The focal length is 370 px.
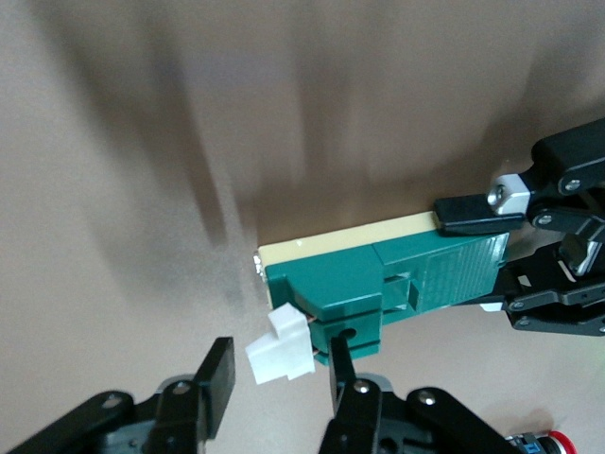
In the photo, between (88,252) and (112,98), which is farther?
(88,252)

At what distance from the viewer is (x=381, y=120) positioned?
0.156 meters

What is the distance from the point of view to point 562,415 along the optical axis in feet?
1.327

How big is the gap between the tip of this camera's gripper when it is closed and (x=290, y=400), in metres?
0.115

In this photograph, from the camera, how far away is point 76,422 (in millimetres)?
100

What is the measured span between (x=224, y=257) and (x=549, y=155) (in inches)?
5.95

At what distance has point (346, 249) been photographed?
17.1cm

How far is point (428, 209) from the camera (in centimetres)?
19.0

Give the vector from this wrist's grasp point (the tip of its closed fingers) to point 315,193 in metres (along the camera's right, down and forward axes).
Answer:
(0.016, -0.076, 0.005)

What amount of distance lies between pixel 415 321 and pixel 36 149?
221 millimetres

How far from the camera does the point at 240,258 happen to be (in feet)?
0.588

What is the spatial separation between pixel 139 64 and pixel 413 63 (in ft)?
0.337

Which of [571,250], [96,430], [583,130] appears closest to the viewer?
[96,430]

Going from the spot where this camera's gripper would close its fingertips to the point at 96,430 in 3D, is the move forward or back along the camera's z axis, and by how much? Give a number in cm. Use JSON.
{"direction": "back", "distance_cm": 6.7}

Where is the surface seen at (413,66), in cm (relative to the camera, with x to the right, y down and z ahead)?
(4.4, -6.5, 14.6)

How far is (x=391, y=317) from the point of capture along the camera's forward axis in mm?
184

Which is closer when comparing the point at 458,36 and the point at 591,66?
the point at 458,36

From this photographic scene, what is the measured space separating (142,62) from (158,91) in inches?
0.40

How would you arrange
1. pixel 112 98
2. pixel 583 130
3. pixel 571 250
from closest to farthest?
pixel 112 98 < pixel 583 130 < pixel 571 250

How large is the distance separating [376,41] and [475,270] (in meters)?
0.118

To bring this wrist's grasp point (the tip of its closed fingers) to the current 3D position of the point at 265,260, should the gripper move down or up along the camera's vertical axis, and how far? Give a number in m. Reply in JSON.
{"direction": "up", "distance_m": 0.045}

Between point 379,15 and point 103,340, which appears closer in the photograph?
point 379,15

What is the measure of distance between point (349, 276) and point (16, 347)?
0.547 feet

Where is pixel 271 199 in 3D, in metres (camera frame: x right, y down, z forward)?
(-0.015, -0.013, 0.165)

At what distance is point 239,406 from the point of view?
9.81 inches

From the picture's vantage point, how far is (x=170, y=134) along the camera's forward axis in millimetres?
139

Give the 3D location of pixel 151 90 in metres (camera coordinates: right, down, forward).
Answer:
(-0.054, -0.049, 0.129)
